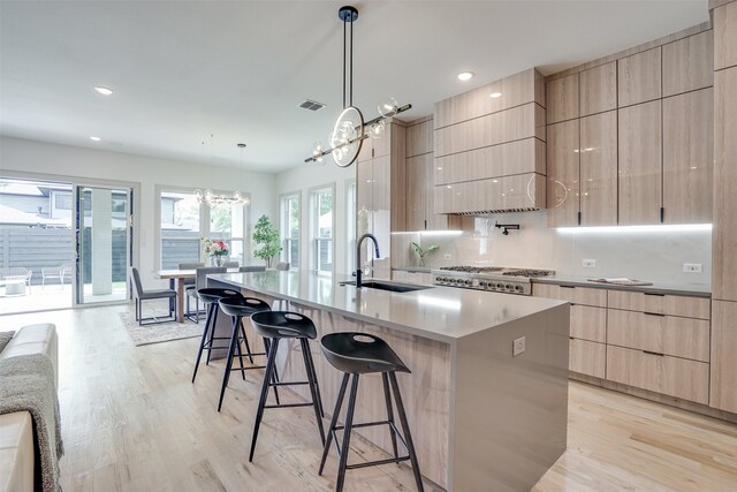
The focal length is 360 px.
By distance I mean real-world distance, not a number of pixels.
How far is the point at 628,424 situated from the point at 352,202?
5.16 metres

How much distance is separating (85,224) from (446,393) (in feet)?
24.6

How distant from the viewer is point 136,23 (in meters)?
2.79

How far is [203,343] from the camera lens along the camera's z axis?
3.23m

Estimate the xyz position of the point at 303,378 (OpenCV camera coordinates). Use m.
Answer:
(-0.50, 1.02, 2.78)

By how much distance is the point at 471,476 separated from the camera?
4.99 feet

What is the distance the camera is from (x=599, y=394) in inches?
118

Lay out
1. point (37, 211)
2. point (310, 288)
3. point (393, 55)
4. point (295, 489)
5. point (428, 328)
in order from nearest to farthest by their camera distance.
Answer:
point (428, 328)
point (295, 489)
point (310, 288)
point (393, 55)
point (37, 211)

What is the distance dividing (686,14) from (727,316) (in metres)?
2.21

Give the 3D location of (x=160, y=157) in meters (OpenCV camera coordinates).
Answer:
(-4.17, -1.78, 7.22)

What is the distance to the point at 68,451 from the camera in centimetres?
213

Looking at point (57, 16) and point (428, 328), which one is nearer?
point (428, 328)

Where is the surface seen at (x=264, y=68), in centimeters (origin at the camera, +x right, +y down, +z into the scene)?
(-102, -174, 353)

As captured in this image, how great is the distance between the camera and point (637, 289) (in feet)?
9.32

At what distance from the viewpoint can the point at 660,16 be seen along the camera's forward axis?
8.85ft

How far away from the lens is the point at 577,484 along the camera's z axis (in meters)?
1.88

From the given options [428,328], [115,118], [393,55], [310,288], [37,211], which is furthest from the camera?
[37,211]

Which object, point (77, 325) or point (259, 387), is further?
point (77, 325)

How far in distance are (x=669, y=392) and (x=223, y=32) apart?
14.7ft

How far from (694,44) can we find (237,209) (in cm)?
796

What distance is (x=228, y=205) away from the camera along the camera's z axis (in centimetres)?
817

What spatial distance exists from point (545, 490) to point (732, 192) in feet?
7.61
